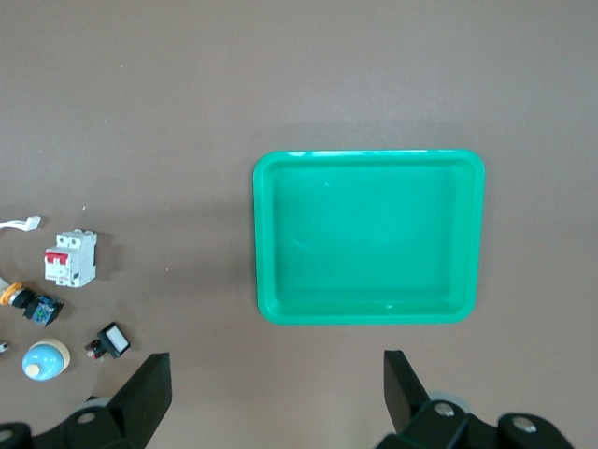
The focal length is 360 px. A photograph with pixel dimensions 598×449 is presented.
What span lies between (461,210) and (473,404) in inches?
13.20

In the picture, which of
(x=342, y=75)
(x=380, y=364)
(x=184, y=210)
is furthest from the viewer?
(x=380, y=364)

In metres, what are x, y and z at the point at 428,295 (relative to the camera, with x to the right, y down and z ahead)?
(0.202, 0.110, 0.572)

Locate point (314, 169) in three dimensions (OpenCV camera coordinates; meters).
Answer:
(0.020, -0.084, 0.541)

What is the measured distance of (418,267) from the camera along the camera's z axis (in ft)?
1.852

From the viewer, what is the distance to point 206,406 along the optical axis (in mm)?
616

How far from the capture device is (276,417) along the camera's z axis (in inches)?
24.29

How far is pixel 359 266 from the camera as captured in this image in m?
0.566

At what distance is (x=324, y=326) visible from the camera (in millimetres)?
585

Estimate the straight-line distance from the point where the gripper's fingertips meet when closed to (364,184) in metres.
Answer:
0.413

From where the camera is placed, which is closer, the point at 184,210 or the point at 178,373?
the point at 184,210

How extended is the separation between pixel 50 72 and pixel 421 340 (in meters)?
0.698

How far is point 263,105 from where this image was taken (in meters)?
0.526

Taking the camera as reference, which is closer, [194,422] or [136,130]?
[136,130]

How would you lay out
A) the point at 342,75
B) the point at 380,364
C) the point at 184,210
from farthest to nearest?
the point at 380,364 → the point at 184,210 → the point at 342,75

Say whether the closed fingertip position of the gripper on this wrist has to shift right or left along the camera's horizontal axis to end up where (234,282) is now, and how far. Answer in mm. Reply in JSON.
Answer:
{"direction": "left", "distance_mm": 96}

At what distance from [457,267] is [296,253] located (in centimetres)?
24.9

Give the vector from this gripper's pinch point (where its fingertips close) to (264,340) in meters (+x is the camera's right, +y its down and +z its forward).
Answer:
(-0.049, 0.127, 0.428)

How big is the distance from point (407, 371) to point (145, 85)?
54.1cm

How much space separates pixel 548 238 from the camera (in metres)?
0.553

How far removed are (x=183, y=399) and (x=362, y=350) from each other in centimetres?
31.6

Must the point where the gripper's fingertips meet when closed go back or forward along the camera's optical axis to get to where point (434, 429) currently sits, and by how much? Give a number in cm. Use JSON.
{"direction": "back", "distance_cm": 6.9}

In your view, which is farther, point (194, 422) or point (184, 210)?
point (194, 422)

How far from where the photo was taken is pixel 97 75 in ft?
1.714

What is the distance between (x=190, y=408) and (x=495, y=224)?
1.921ft

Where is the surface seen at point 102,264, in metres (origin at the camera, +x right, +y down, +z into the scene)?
(-0.318, 0.061, 0.575)

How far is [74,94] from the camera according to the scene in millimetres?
528
